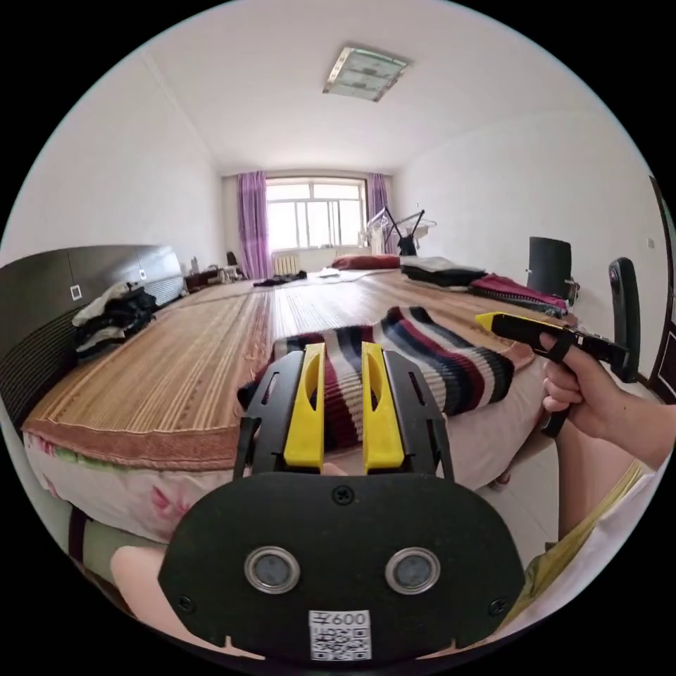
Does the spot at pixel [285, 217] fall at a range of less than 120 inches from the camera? nope
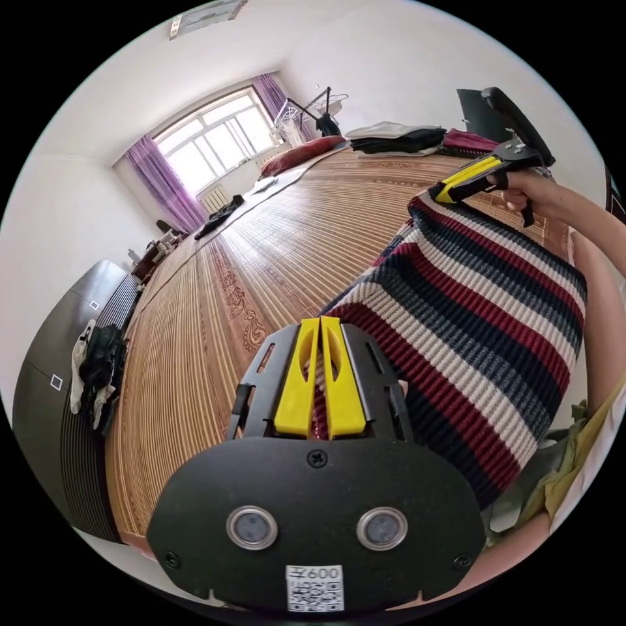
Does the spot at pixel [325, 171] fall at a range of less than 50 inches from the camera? yep
